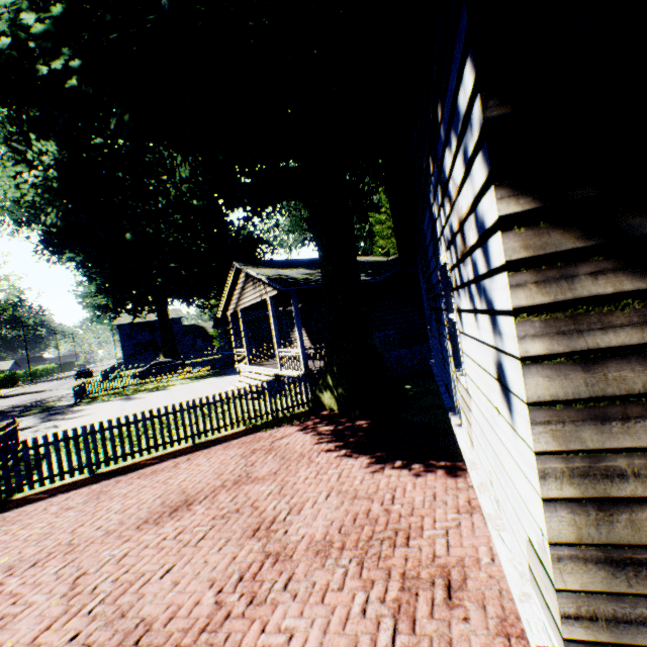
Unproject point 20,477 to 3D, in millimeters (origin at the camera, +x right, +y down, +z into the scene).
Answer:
(-7169, 3651, 7660)

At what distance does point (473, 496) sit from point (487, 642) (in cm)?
226

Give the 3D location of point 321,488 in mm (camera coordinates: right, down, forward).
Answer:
(-27, 2976, 5824)

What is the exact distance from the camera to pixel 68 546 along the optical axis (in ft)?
17.3

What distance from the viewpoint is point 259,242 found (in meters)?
42.3

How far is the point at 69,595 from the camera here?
163 inches

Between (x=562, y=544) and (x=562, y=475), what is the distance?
346mm

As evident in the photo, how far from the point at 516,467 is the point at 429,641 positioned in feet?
7.03

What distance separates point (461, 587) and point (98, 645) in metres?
3.82

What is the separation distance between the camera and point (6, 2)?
618 cm

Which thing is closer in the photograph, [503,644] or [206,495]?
[503,644]

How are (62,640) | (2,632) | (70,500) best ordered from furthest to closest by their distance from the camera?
(70,500) → (2,632) → (62,640)

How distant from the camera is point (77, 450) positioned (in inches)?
323

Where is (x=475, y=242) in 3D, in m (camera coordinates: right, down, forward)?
(1.01, -0.54, 2.16)

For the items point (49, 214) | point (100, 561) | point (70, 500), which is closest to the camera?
point (100, 561)

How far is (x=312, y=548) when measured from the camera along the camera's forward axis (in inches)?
170

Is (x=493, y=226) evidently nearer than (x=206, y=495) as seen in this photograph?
Yes

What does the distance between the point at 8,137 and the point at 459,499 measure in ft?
42.4

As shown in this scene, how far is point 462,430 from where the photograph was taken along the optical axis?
188 inches

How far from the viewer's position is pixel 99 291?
4425 cm

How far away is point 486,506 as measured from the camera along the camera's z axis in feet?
9.65

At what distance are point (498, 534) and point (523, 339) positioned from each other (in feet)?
6.31
